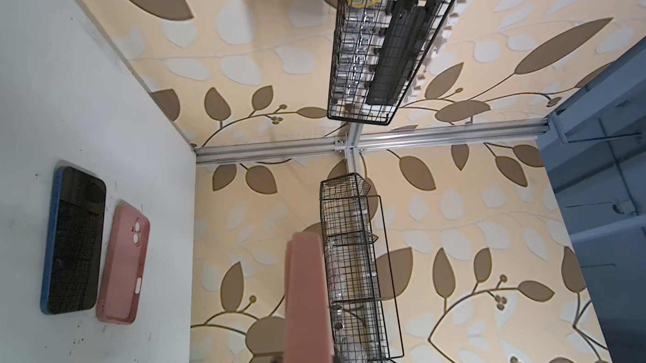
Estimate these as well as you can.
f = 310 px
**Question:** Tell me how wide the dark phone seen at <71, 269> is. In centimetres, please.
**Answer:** approximately 6.3 cm

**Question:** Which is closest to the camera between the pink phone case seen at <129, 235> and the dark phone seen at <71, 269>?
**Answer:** the dark phone

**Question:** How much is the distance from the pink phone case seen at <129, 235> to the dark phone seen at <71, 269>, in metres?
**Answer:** approximately 0.121 m

